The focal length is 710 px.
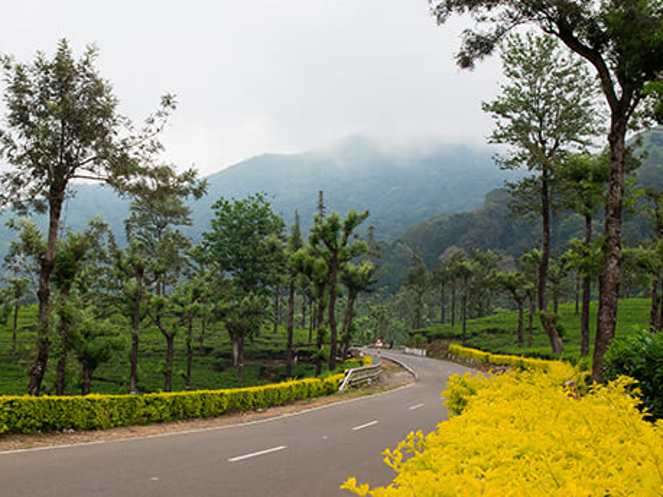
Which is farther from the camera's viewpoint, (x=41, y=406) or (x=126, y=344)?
(x=126, y=344)

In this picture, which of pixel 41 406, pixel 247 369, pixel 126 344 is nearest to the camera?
pixel 41 406

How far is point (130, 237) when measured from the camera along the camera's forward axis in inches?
2625

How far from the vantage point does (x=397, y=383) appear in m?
44.3

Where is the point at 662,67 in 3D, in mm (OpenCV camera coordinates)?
(8140, -4398, 19432)

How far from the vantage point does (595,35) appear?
1970 cm

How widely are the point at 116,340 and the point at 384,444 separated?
33423mm

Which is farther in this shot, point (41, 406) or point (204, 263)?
point (204, 263)

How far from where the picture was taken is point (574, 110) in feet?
124

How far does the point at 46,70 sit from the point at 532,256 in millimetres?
31751

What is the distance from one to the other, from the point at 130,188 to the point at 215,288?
143 ft

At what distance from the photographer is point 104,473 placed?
10952mm

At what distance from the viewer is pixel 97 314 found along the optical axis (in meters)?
51.4

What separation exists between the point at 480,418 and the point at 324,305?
67492 millimetres

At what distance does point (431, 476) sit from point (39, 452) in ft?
39.0

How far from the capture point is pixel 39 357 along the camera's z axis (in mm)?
26024

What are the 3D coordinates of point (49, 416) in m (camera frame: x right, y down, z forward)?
(-7.27, 4.34, 17.19)

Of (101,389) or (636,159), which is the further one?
(101,389)

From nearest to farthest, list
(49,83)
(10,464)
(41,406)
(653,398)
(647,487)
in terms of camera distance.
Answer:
(647,487) < (653,398) < (10,464) < (41,406) < (49,83)

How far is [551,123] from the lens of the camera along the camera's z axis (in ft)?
125

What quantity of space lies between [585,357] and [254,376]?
123ft

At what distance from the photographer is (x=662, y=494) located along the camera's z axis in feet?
8.29

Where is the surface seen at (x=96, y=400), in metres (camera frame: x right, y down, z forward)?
(-6.62, 4.29, 18.90)
